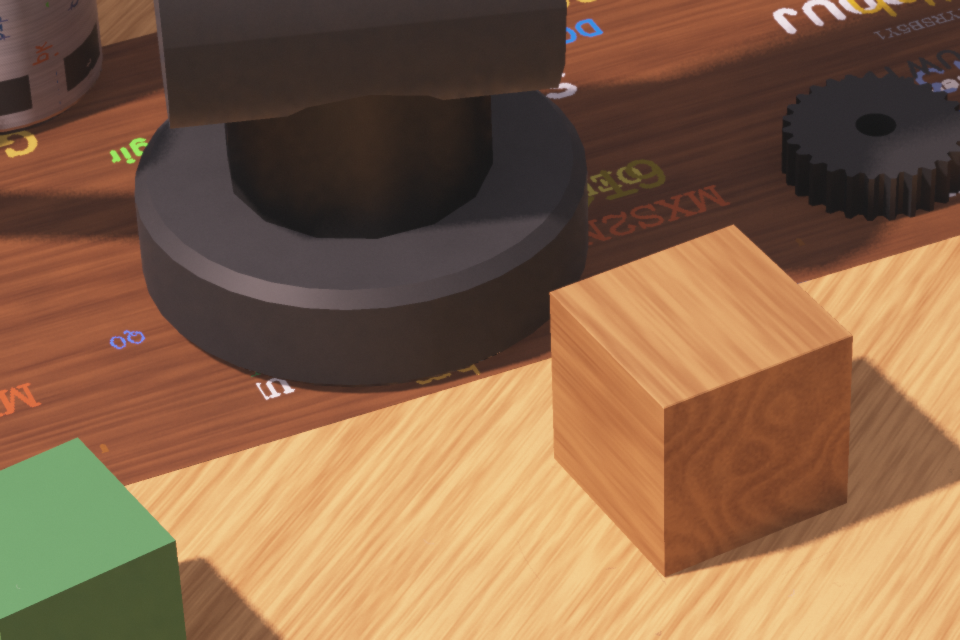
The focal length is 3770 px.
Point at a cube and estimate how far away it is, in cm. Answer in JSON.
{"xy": [700, 398], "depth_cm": 98.3}
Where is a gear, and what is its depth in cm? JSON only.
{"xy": [872, 146], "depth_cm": 114.2}
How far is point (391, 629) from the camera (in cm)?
100.1
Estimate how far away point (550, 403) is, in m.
1.074
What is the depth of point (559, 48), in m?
1.040
